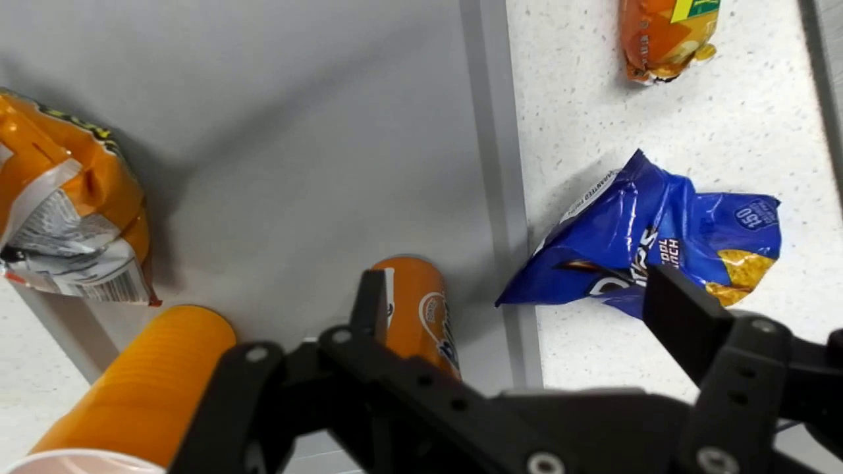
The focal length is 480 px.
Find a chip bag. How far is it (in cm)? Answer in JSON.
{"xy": [649, 237], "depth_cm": 25.6}
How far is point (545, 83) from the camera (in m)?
0.259
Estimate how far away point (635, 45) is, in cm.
24.3
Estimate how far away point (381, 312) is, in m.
0.138
